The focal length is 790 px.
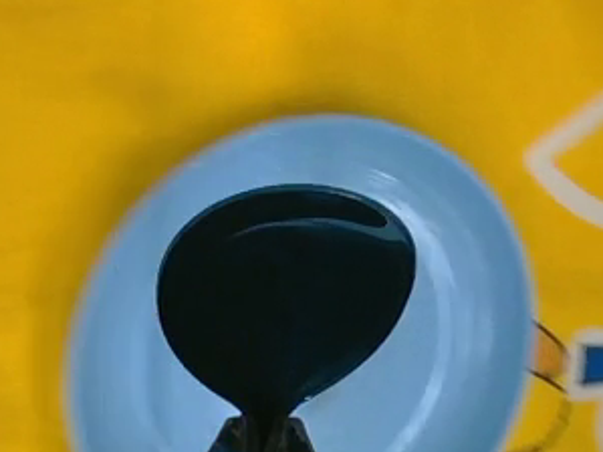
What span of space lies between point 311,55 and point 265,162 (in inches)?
1.83

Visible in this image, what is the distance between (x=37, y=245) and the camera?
284mm

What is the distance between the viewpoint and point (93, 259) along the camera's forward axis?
0.959 ft

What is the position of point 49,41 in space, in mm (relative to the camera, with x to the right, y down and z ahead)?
(-87, -63, 276)

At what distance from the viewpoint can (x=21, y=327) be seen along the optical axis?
0.286 meters

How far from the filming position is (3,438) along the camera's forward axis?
0.949ft

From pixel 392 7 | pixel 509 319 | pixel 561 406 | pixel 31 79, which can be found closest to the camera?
pixel 31 79

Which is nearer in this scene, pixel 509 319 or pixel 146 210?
pixel 146 210

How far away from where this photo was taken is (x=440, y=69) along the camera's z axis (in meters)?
0.335

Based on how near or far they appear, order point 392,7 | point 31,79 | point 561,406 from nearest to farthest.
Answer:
point 31,79 → point 392,7 → point 561,406

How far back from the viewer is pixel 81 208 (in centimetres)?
28.8

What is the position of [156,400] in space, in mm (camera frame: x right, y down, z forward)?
(-58, 69, 306)

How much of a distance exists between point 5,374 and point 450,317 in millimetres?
190

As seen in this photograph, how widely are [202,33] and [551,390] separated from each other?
0.782 ft

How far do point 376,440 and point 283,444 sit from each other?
242 mm

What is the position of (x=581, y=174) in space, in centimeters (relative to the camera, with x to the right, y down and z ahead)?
(12.7, -2.2, 37.2)

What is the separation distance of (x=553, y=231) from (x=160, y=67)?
19.4 centimetres

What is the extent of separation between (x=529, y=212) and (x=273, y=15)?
5.79 inches

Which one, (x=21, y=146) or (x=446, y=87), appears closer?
(x=21, y=146)

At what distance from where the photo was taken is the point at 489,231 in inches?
13.33

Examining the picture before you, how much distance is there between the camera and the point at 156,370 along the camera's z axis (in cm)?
30.4

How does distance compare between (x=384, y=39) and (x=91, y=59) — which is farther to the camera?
(x=384, y=39)

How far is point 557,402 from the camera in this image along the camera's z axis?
0.391 m
